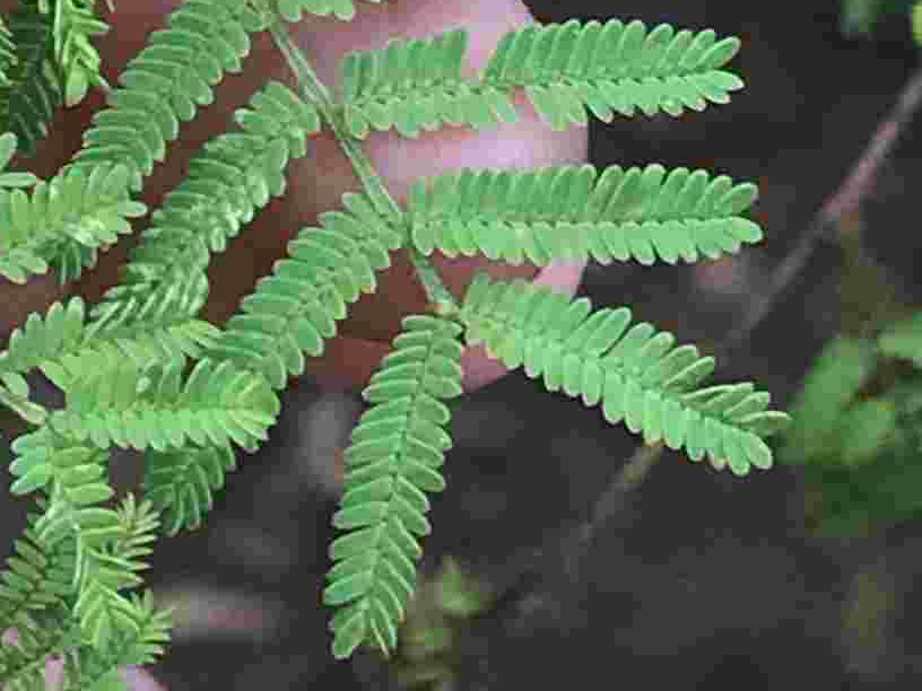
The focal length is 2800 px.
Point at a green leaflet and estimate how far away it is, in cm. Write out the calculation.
Pixel: (391, 481)
Edge pixels: (347, 654), (432, 318)
Size in pixels = sqrt((432 - 347)^2 + (654 - 318)^2) = 347 px
True size: about 1.8 cm
Depth = focal length * true size / size in pixels = 2800 * 1.8 / 347 = 14.5 cm
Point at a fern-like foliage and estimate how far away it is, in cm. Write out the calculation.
Pixel: (539, 71)
Edge pixels: (342, 92), (736, 51)
Size in pixels = sqrt((736 - 342)^2 + (92 - 51)^2) = 396 px
True size: about 2.1 cm
Depth = focal length * true size / size in pixels = 2800 * 2.1 / 396 = 14.8 cm
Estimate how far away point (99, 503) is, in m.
0.140
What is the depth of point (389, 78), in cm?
14.9
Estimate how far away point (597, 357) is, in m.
0.143
